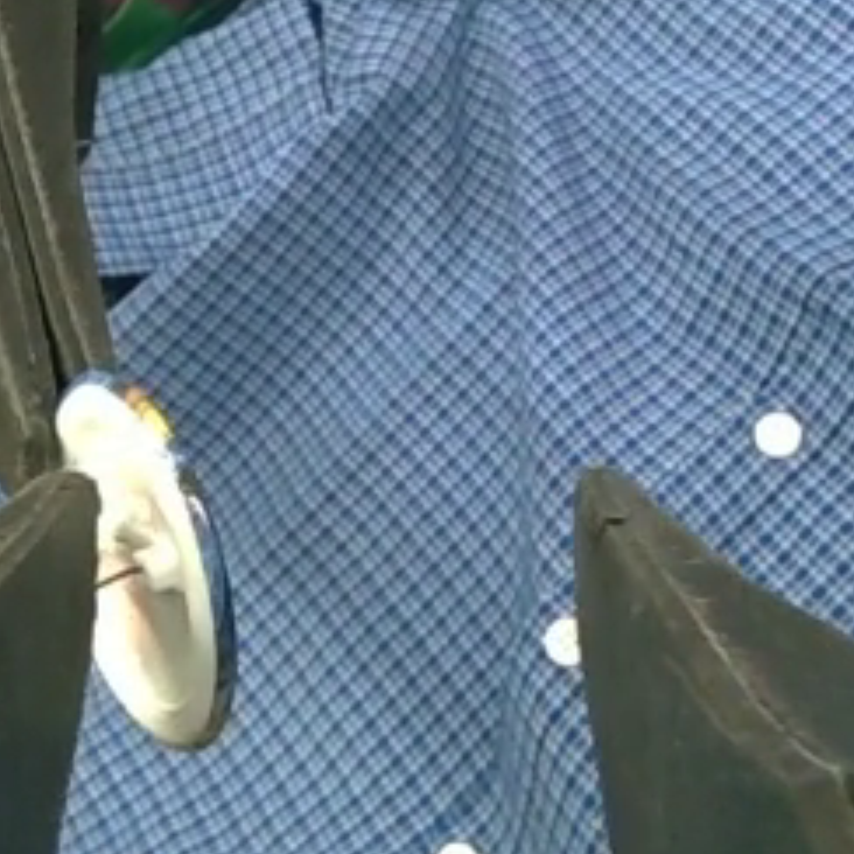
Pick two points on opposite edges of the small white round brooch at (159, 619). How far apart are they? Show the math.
Physical size ≈ 4.0 cm
Endpoints: (121, 382), (181, 748)
Apparent size = sqrt((181 - 121)^2 + (748 - 382)^2) = 371 px
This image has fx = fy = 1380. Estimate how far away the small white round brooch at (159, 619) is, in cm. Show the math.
Depth = focal length * physical size / apparent size = 1380 * 4.0 / 371 = 14.9 cm
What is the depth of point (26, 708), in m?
0.117
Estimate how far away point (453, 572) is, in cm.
42.6
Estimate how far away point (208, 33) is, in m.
0.515
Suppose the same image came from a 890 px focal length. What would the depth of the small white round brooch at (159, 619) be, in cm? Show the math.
Depth = focal length * physical size / apparent size = 890 * 4.0 / 371 = 9.6 cm
